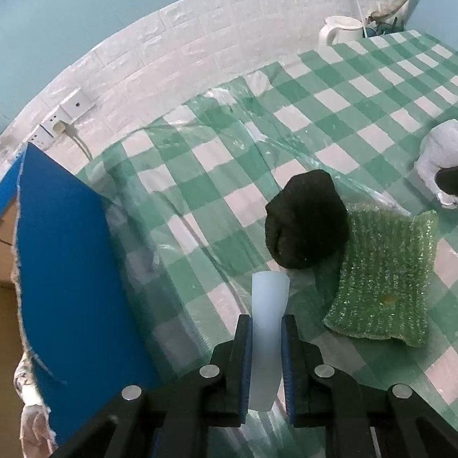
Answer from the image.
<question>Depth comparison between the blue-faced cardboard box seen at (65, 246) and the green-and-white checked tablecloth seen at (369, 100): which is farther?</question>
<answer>The farther one is the green-and-white checked tablecloth.</answer>
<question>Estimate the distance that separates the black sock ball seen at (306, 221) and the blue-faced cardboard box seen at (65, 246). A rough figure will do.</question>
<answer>Just about 16 cm.</answer>
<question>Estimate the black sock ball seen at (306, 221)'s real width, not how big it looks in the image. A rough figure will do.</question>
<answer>Maybe 6 cm.</answer>
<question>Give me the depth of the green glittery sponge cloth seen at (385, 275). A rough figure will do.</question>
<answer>The depth is 16 cm.</answer>
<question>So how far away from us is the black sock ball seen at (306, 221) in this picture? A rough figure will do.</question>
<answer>Close to 15 cm.</answer>
